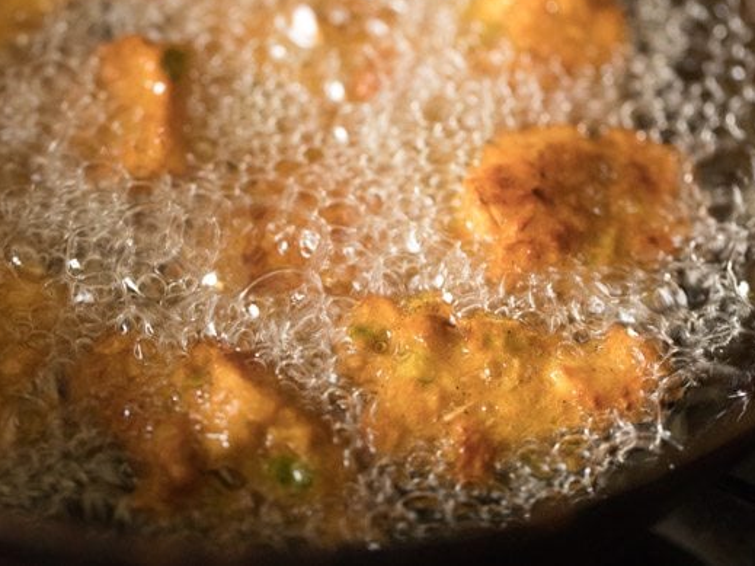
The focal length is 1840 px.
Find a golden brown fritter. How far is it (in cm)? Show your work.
Location: (485, 383)
Edges: (345, 374), (653, 389)
Apparent size = √((653 − 345)² + (389 − 374)²) = 308 px
True size ≈ 6.2 cm
Depth = focal length × true size ÷ apparent size = 1840 × 6.2 ÷ 308 = 37.0 cm
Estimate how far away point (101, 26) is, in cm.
43.6
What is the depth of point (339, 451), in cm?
35.8
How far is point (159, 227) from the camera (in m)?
0.394
